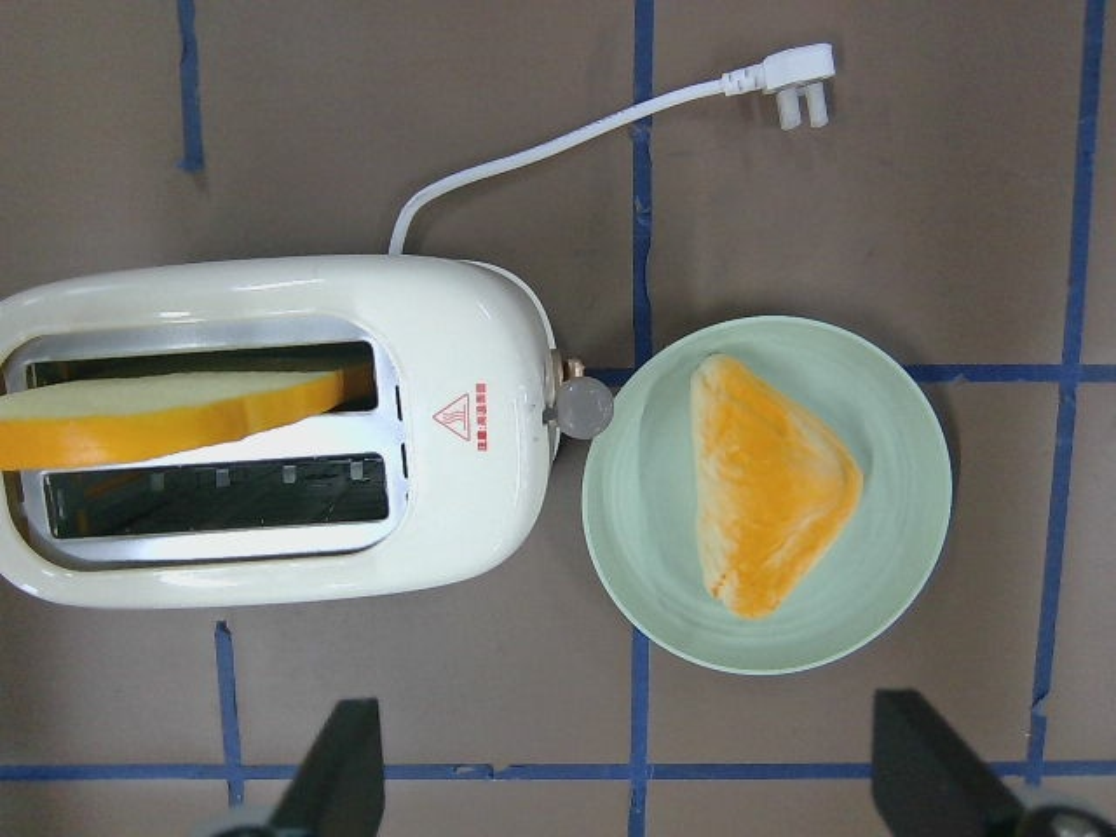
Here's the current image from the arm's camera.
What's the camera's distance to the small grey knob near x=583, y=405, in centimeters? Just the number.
30.9
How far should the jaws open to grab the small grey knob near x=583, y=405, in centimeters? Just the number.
2.2
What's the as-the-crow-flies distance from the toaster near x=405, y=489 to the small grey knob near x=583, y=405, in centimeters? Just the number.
7.3
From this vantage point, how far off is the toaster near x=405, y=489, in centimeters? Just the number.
29.8
